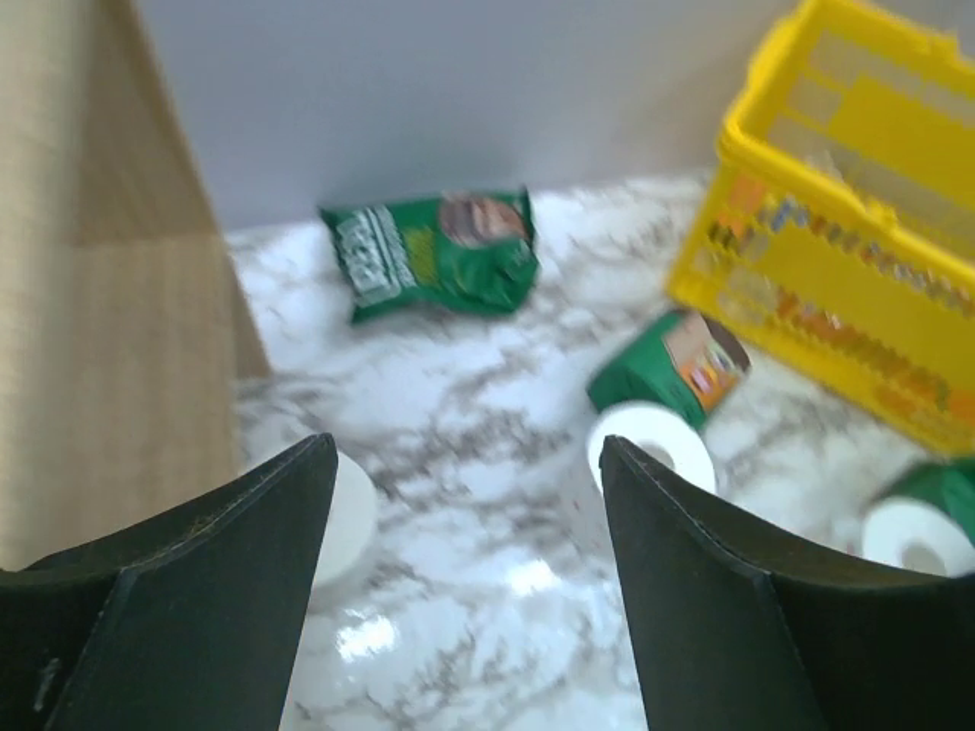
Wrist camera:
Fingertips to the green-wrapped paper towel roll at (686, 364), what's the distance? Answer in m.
0.432 m

